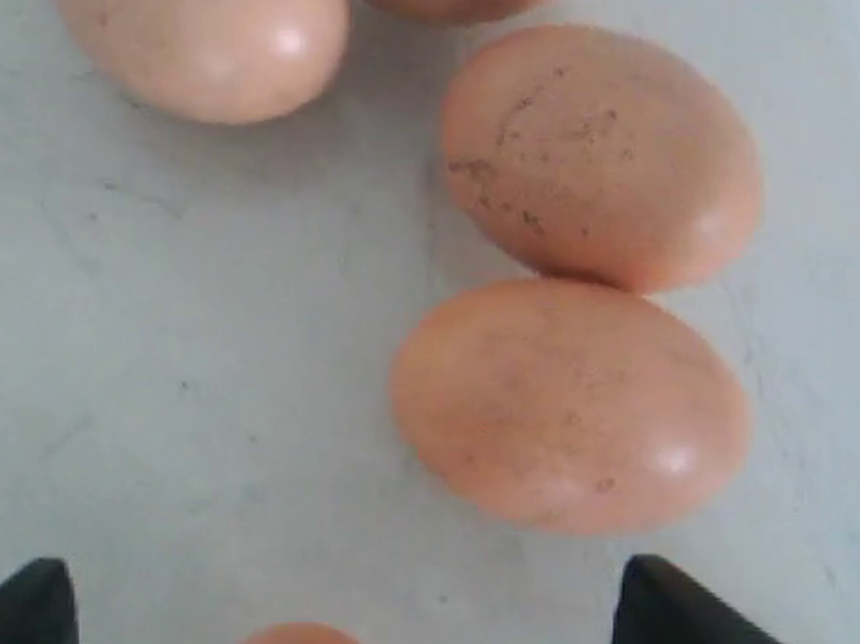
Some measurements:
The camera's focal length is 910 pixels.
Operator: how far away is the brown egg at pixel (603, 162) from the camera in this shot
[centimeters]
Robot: 14.3
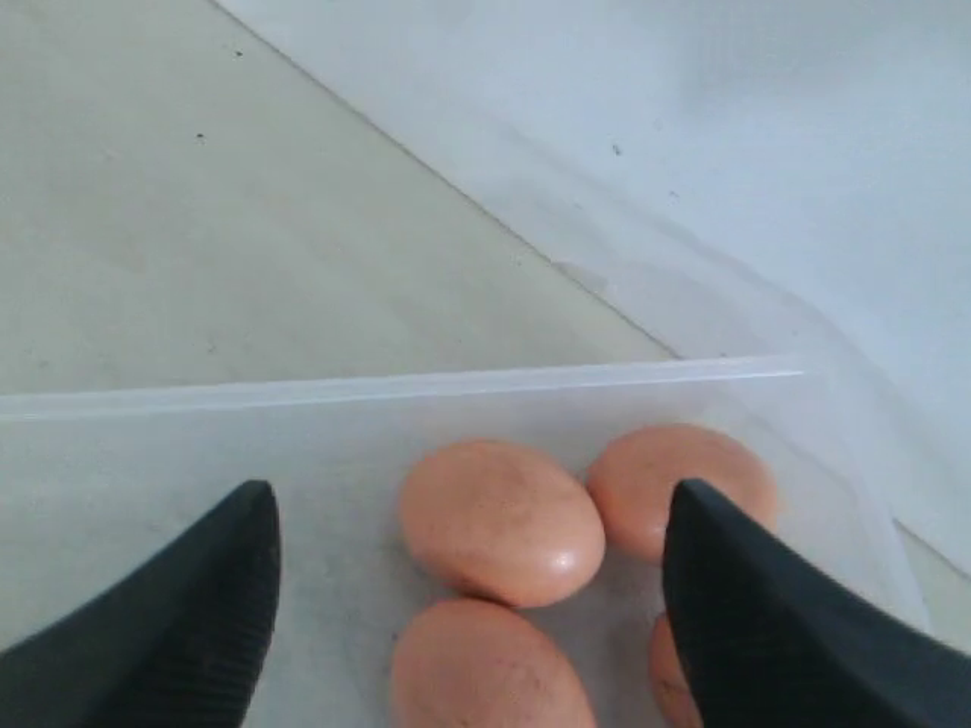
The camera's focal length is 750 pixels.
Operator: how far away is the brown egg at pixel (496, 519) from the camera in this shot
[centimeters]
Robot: 19.1
